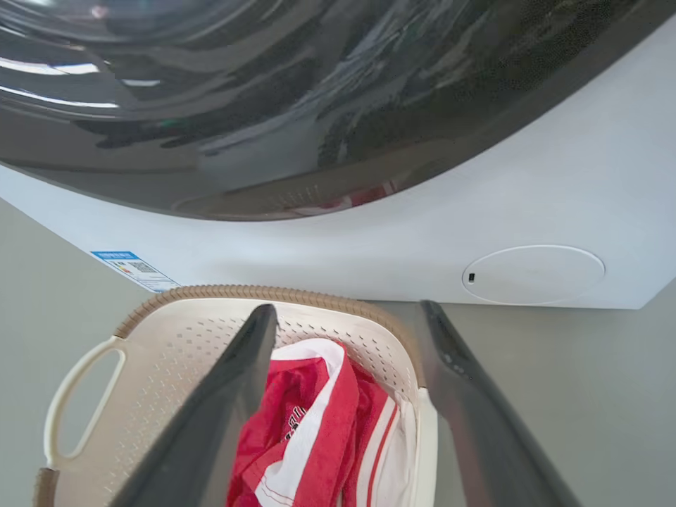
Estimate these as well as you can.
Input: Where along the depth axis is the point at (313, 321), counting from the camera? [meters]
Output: 0.292m
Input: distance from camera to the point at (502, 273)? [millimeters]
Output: 318mm
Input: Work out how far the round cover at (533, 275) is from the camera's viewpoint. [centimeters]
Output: 31.4cm
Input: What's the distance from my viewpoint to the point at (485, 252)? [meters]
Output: 0.296m
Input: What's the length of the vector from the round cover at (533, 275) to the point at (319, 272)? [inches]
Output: 7.9in
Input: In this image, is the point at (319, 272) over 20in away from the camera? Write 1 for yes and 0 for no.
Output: 0
